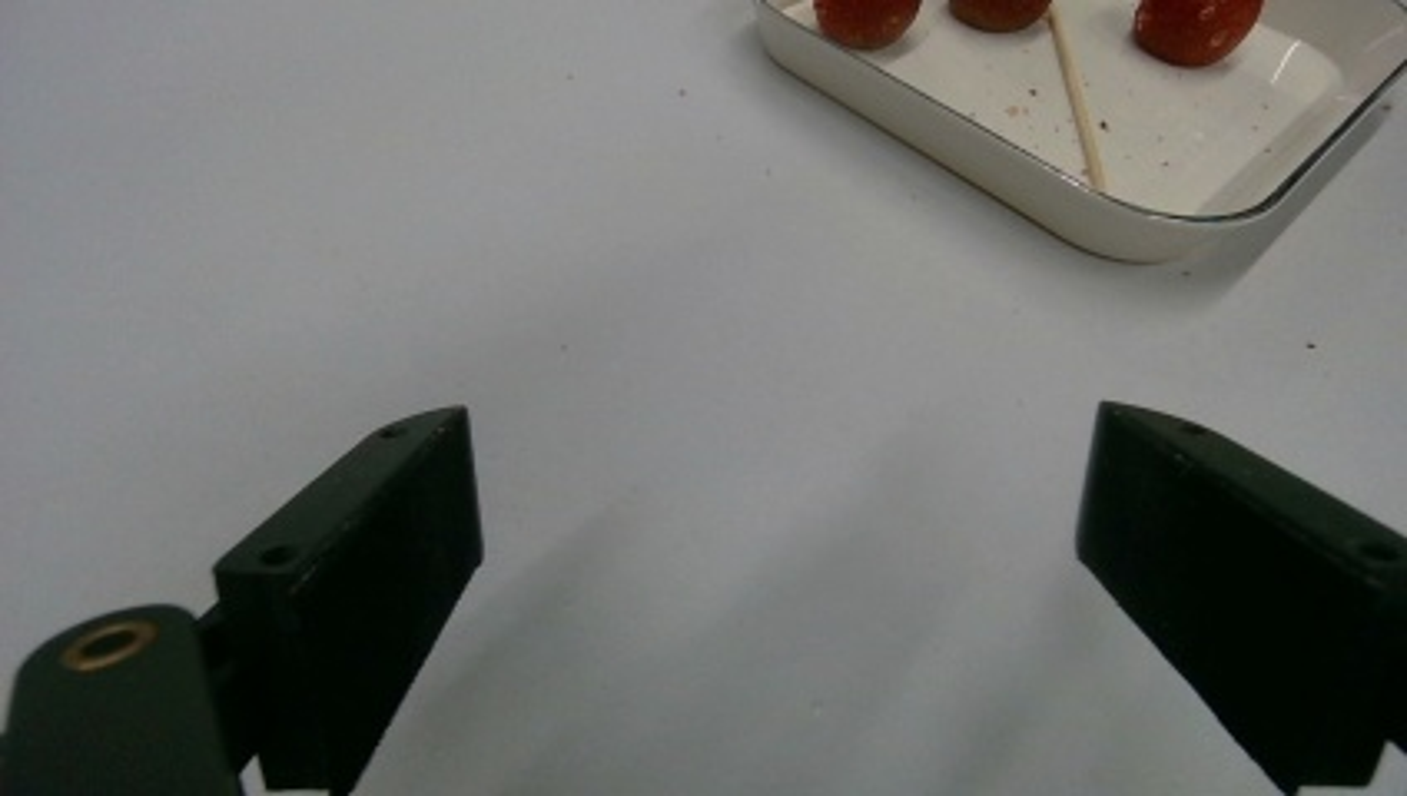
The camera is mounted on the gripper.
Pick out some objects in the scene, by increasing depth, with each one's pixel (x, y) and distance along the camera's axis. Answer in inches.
1. white tray: [1192, 157]; 7.4 in
2. wooden skewer: [1070, 74]; 8.1 in

